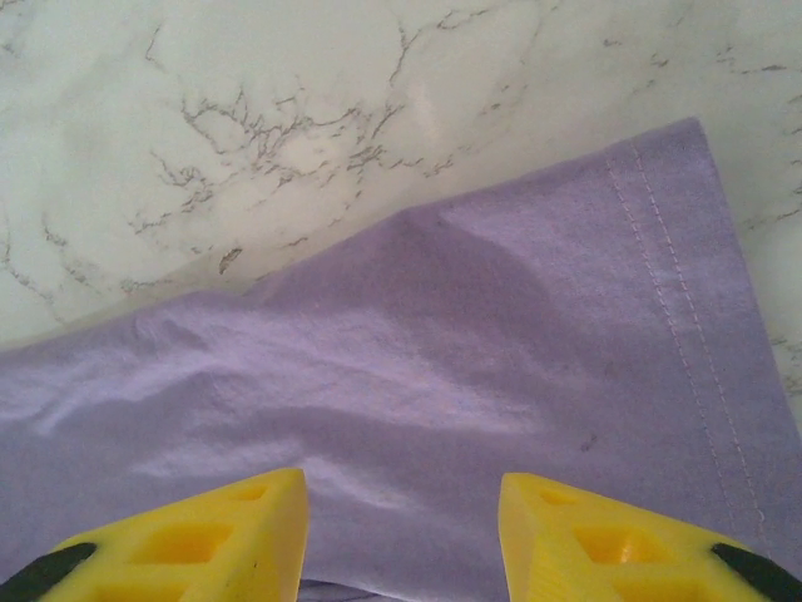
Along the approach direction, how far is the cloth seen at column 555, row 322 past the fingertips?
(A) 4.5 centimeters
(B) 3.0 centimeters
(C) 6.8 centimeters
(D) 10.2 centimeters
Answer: (C) 6.8 centimeters
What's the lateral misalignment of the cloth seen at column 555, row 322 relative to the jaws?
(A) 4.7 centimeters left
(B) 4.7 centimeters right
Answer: (B) 4.7 centimeters right
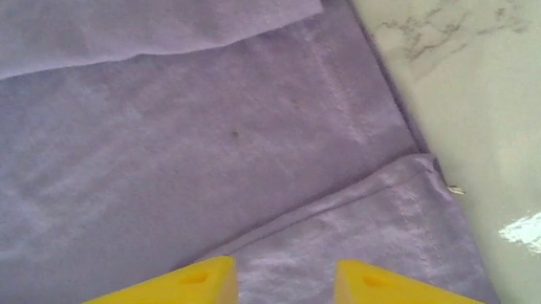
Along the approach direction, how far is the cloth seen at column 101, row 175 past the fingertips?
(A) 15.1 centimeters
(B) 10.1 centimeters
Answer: (B) 10.1 centimeters
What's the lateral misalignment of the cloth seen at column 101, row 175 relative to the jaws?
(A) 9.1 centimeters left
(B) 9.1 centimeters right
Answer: (A) 9.1 centimeters left
